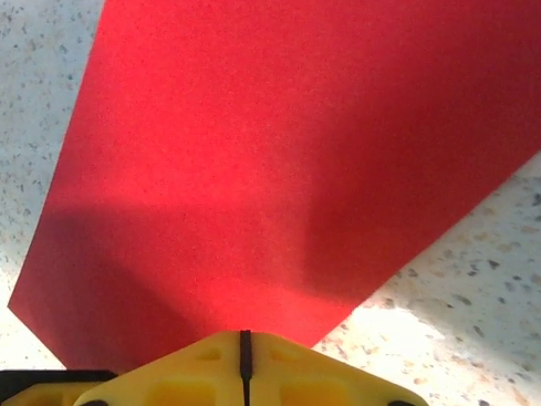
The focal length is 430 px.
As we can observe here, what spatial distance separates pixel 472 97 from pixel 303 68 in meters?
0.038

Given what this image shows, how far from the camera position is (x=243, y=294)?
0.131 metres

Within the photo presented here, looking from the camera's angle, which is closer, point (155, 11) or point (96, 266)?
point (155, 11)

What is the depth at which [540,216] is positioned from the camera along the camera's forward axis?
8.5 cm

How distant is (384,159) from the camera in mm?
98

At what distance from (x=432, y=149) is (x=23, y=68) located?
0.553 ft

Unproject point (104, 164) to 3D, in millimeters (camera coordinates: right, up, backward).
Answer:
(-62, 14, -157)

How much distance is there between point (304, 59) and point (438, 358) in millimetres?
77

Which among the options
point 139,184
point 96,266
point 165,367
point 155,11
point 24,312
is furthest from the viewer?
point 24,312

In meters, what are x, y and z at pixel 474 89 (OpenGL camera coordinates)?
(0.039, 0.022, -0.085)

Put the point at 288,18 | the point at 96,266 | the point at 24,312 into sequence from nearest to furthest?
the point at 288,18 → the point at 96,266 → the point at 24,312

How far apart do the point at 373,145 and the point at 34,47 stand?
14.6 cm

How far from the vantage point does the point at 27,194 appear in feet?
0.647

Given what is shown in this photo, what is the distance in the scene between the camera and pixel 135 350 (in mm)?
173

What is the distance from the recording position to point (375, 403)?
0.208 ft

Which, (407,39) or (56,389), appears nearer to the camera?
(407,39)

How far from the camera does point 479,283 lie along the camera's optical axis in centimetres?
9.4

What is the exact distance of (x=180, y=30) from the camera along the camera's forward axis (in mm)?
122

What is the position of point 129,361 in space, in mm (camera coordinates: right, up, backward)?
(-58, -66, -176)

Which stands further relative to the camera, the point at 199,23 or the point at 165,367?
the point at 199,23

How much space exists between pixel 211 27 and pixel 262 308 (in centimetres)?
8.1

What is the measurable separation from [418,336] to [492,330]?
0.053 ft

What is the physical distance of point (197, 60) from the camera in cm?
12.1
